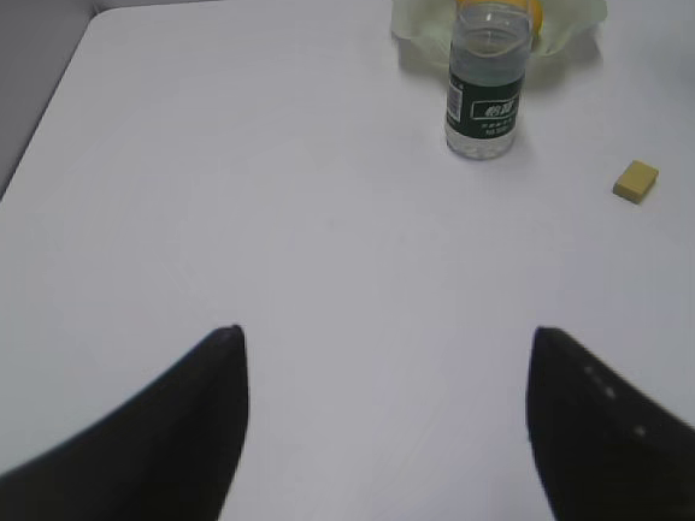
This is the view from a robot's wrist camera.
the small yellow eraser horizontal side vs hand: right
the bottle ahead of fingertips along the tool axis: 333 millimeters
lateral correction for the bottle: right
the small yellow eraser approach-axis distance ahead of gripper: 331 millimeters
